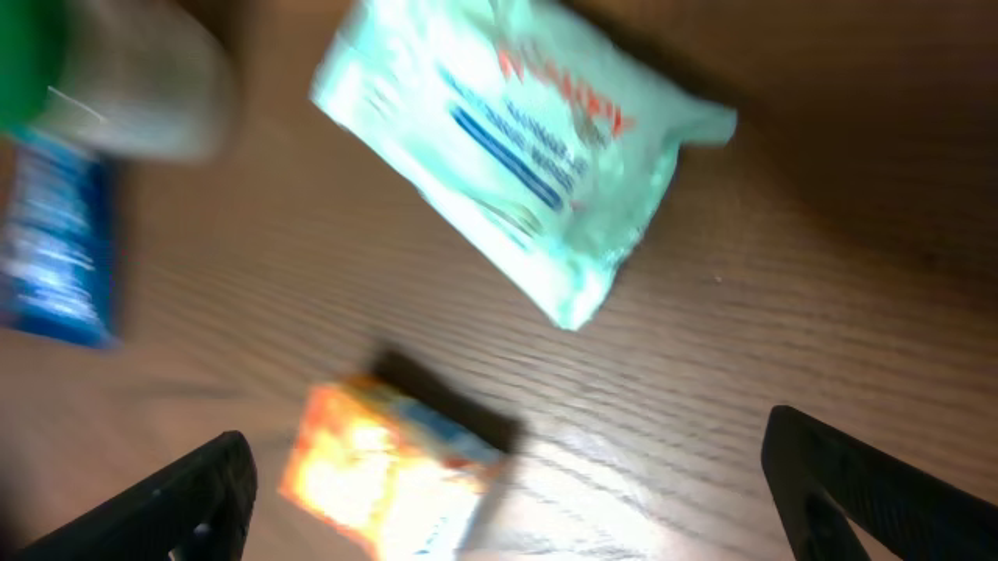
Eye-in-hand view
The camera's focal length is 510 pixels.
**Should a centred tool travel towards or away from the left side of the frame to grab the green lid seen at (36, 70)?
a: towards
b: away from**
a

**When listing objects in order starting from the image's left edge, does the green lid seen at (36, 70) come after or before the gripper?
a: after
b: before**
b

**If this photo were mirrored left to right, would the blue biscuit packet seen at (56, 232) end up on the right half?
a: no
b: yes**
b

**Suppose the lens faces south horizontally: is the blue biscuit packet seen at (56, 232) more to the west or east of the image centre?
a: west
b: east**
b

**If the two objects were slid sideways until they lined up along the camera's line of sight, which would block the other from view, the blue biscuit packet seen at (56, 232) or the green lid seen at (36, 70)?
a: the green lid
b: the blue biscuit packet**
a

